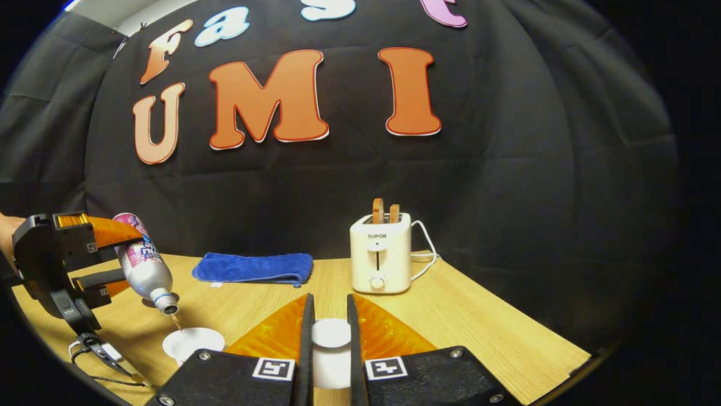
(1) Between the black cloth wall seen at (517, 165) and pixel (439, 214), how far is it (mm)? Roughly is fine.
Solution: 278 millimetres
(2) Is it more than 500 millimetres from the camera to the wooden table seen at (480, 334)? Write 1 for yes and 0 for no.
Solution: 0
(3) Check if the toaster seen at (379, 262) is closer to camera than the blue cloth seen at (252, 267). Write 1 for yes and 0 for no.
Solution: 1
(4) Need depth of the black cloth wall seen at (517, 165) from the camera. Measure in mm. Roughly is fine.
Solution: 529 millimetres
